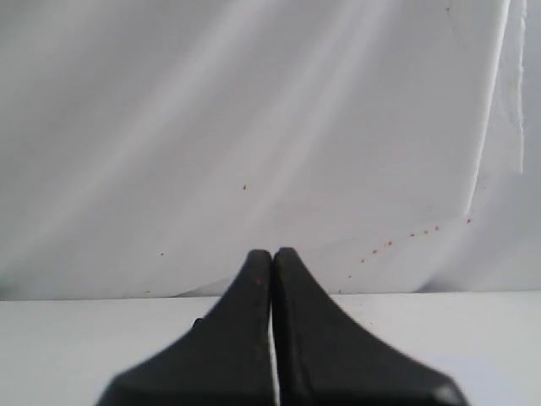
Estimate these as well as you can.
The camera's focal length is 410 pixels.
Where along the depth axis is the surface at <171, 70>, counting from the camera?
[1] 308 millimeters
[2] 535 millimeters
[2] 535 millimeters
Please report the distance between the lens and the surface at <139, 145>.
[1] 564 millimeters
[2] 971 millimeters
[3] 328 millimeters
[1] 564 millimeters
Checking: how far is the surface at <141, 205> from my camera right now?
[1] 2060 millimeters
[2] 597 millimeters
[3] 1109 millimeters
[4] 3827 millimeters
[2] 597 millimeters
Tell me the distance from the viewpoint to the surface at <114, 57>.
[1] 1908 millimeters
[2] 996 millimeters
[3] 3655 millimeters
[4] 520 millimeters
[4] 520 millimeters
Measured from the camera, is the surface at <522, 164> farther than the surface at <330, 331>?
[1] Yes
[2] No
[1] Yes
